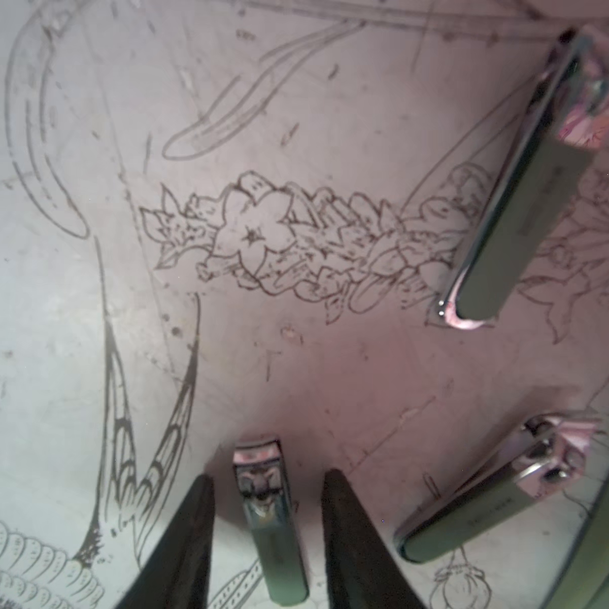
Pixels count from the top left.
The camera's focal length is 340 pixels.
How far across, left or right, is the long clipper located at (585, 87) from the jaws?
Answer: Right 56mm.
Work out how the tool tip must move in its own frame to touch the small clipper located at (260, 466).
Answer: Left 3mm, up 12mm, back 2mm.
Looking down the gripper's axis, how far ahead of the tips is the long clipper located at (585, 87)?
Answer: Approx. 8mm.
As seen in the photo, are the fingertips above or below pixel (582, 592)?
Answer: Above.
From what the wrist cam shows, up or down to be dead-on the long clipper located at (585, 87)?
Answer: Up.
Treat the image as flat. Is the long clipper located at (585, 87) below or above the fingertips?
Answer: Above.
